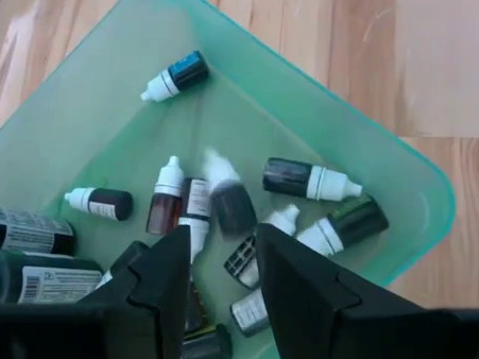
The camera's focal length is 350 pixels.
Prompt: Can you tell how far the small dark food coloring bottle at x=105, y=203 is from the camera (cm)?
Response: 21.3

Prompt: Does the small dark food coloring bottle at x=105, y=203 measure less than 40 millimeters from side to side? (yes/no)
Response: Yes.

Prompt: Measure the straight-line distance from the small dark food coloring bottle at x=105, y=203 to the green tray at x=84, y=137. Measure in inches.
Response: 2.1

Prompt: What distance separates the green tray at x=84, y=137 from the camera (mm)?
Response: 235

